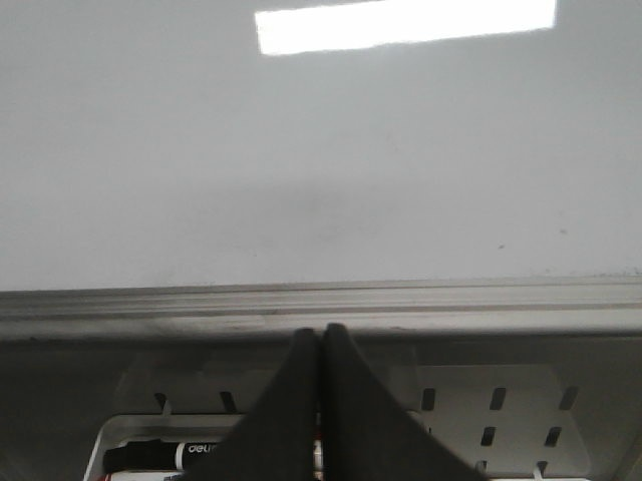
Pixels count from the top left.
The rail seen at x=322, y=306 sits 6.1 cm from the gripper's fingertips.
